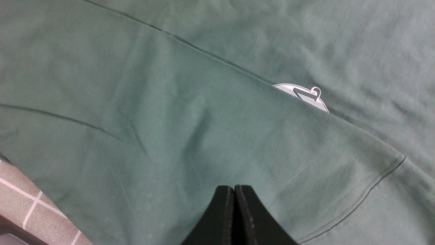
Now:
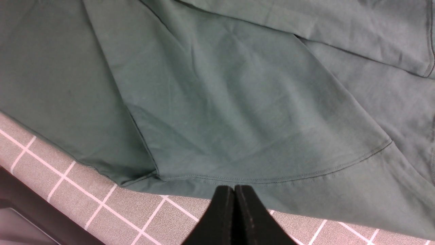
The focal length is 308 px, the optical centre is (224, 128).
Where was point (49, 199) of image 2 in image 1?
[24, 226]
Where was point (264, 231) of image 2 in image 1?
on the gripper
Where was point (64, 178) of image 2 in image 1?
[37, 202]
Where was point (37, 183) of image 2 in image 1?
[10, 210]
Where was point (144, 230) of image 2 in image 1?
out of view
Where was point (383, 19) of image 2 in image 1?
out of view
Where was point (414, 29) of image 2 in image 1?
out of view
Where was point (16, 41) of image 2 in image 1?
out of view
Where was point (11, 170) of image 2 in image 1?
out of view
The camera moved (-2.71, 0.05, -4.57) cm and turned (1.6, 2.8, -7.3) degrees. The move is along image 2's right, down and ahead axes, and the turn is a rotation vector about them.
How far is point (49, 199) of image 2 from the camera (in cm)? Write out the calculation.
In image 1: (24, 226)
Lens distortion: small
With the camera's turn undone = (24, 226) rotated by (-1.6, -2.8, 7.3) degrees = (-12, 211)
Shift in x = -12 - 49 = -61 px
Pixels from centre = -12 - 224 = -236 px
Depth = (focal length × move right - pixels from centre × move ahead) / shift = (308 × (-2.71) - (-236) × (-4.57)) / (-61) = (-834.68 - 1078.52) / (-61) = -1913.2 / (-61) = 31.4 cm
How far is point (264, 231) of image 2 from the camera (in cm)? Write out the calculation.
In image 1: it moves with the camera, so can't triangulate
Depth ≈ 8.2 cm
